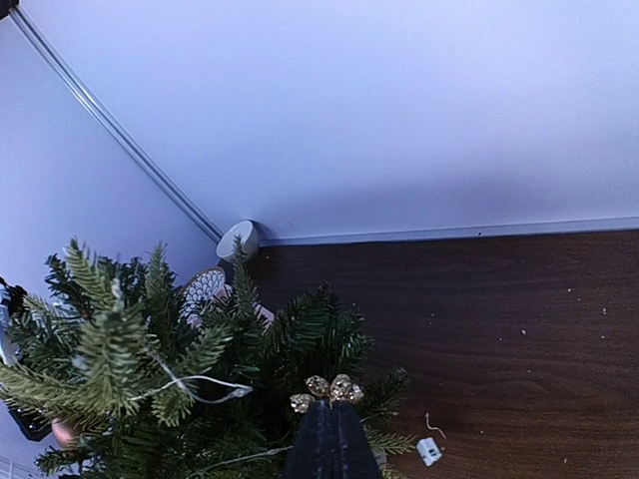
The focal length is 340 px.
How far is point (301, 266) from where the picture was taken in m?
0.71

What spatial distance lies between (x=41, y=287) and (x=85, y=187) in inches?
10.57

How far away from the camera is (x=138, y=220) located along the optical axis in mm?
801

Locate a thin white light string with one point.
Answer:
(201,381)

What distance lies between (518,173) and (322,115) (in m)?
0.30

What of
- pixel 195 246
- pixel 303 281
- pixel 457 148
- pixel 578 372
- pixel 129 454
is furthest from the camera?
pixel 195 246

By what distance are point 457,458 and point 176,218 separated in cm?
86.9

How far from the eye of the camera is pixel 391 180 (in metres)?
0.54

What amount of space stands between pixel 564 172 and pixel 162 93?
2.353 feet

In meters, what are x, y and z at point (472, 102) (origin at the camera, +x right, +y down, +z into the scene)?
(0.187, -0.170, 0.376)

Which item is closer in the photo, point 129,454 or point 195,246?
point 129,454

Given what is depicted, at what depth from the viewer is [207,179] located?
30.38 inches

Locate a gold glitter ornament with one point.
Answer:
(343, 386)

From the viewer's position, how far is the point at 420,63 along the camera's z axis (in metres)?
0.37

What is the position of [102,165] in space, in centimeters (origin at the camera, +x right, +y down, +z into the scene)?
(-56.4, -18.4, 71.9)

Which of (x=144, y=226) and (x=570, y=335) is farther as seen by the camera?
(x=144, y=226)

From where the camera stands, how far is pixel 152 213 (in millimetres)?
834

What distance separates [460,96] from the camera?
1.238 ft

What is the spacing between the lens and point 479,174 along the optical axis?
0.46 m
